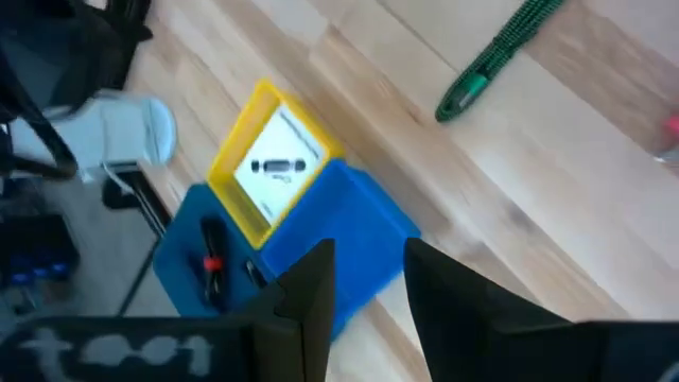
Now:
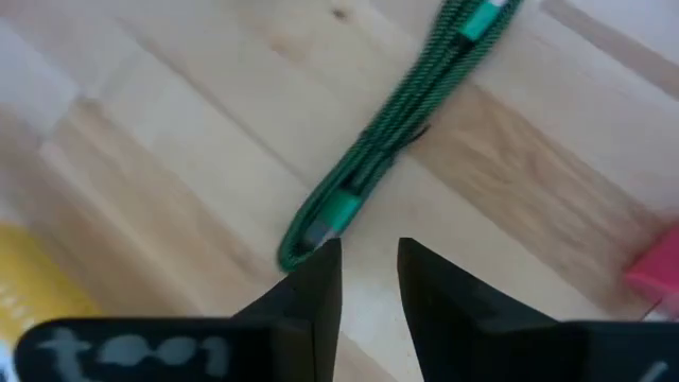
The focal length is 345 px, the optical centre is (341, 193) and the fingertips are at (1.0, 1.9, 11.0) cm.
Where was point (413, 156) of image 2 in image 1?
[525, 50]
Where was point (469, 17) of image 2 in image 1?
out of view
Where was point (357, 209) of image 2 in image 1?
[486, 84]
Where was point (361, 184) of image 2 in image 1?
[490, 69]
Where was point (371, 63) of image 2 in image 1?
out of view
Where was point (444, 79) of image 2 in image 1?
out of view
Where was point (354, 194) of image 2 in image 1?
[485, 75]
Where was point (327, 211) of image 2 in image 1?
[467, 85]
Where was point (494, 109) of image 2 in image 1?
[589, 17]
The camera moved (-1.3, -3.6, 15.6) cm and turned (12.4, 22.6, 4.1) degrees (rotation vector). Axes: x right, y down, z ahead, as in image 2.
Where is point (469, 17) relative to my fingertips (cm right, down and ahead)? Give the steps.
Match in image 1: out of view, so can't triangulate
Depth by eye ≈ 15.4 cm
Right of the camera ≈ 5.8 cm
Down from the camera ≈ -8.0 cm
From the fingertips = (right, down, depth) - fingertips = (5.8, -8.0, 15.4) - (1.0, 1.9, 11.0) = (4.8, -9.9, 4.4) cm
Between the fingers? no
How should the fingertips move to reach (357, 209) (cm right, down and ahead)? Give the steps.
Match in image 1: (486, 84)
Lens distortion: small
Corrected for the turn = (486, 84) rotated by (-12.4, -22.6, -4.1) degrees = (334, 163)
Shift in y = 163 - 209 = -46 px
Pixels from centre = 163 - 193 = -30 px
Depth = (focal length × move down - pixels from centre × move ahead) / shift = (345 × (-3.6) - (-30) × 15.6) / (-46) = (-1242 - (-468)) / (-46) = -774 / (-46) = 16.8 cm
Right of the camera = (x - centre x) × depth / focal length = (357 - 341) × 16.8 / 345 = 0.8 cm
Down from the camera = (y - centre y) × depth / focal length = (209 - 193) × 16.8 / 345 = 0.8 cm
From the fingertips = (right, down, depth) - fingertips = (0.8, 0.8, 16.8) - (1.0, 1.9, 11.0) = (-0.2, -1.1, 5.8) cm
Between the fingers? no
